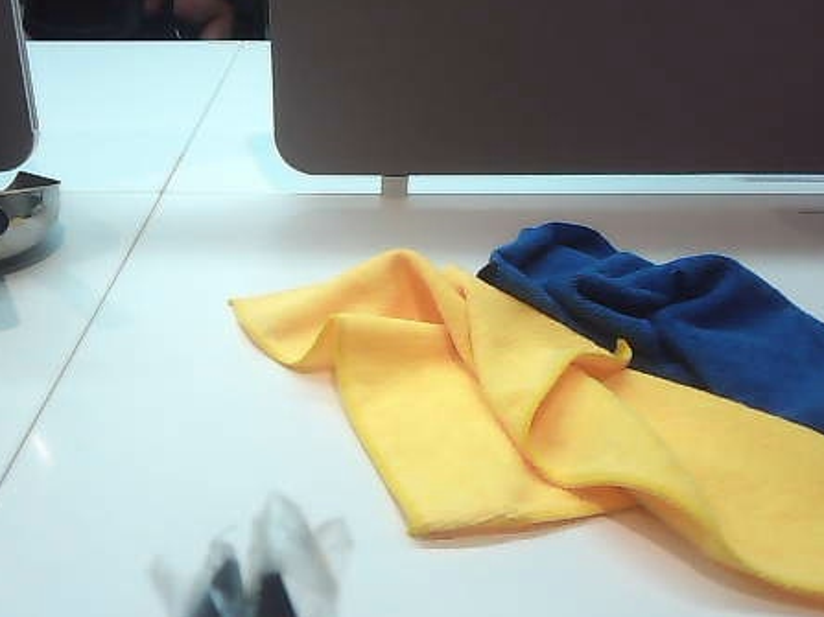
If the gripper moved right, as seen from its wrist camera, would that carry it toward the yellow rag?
Yes.
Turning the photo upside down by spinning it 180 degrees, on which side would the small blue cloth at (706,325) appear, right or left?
Left.
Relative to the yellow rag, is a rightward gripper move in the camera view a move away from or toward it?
Toward.
